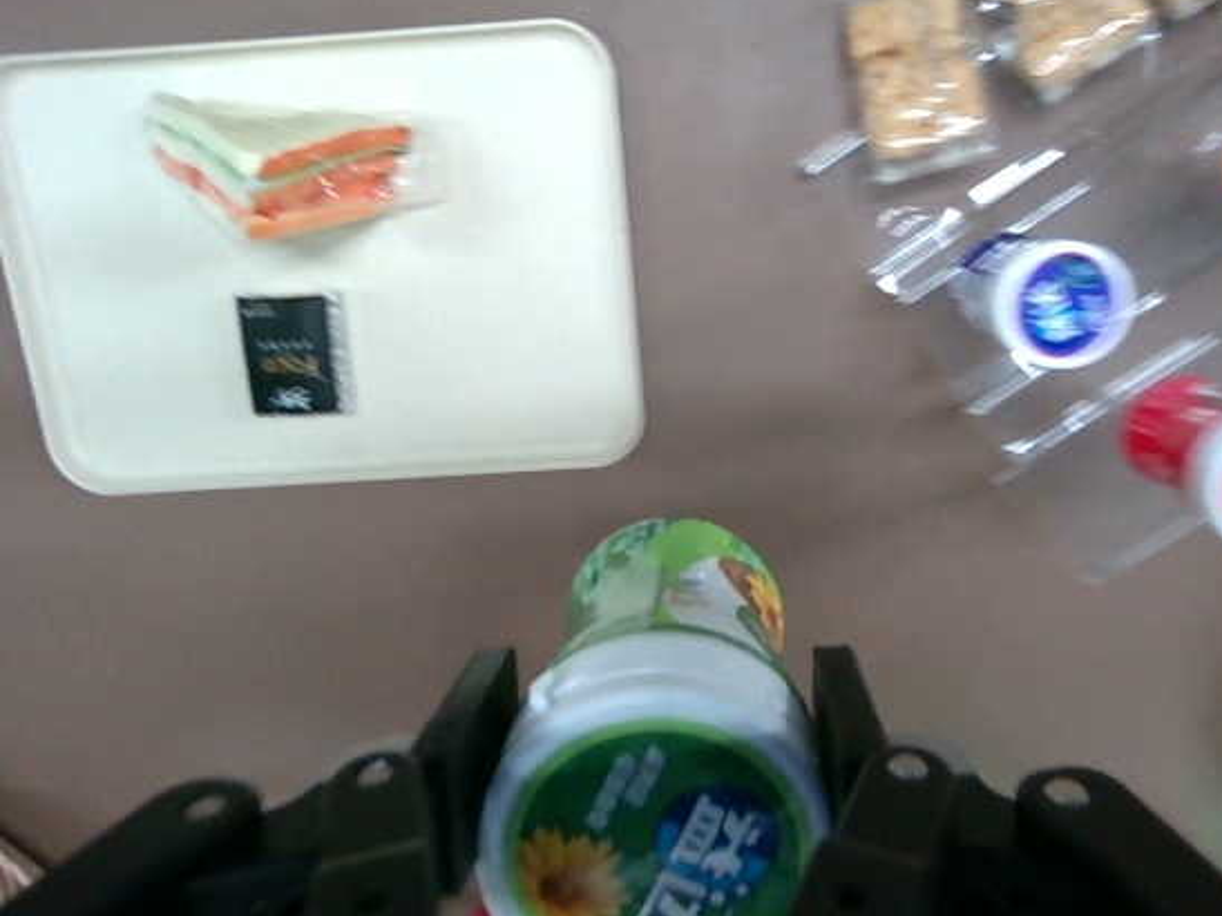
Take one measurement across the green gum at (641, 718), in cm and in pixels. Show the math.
Real size: about 4.4 cm
Edges: (519, 718), (809, 718)
Apparent size = 809 - 519 = 290 px
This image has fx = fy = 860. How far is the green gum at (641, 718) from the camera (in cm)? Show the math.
Depth = focal length * real size / apparent size = 860 * 4.4 / 290 = 13.0 cm
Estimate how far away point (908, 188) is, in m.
0.514
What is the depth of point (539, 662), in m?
0.583
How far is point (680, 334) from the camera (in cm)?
53.5
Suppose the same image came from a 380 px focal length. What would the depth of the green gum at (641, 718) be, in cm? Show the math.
Depth = focal length * real size / apparent size = 380 * 4.4 / 290 = 5.8 cm
